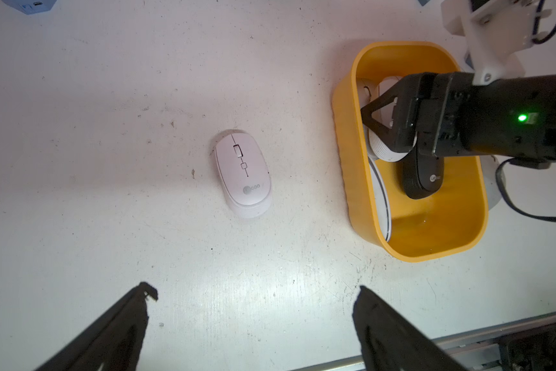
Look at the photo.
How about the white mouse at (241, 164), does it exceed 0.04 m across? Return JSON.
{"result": true}

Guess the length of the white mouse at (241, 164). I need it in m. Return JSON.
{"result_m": 0.098}

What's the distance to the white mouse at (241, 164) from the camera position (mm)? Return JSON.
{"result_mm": 254}

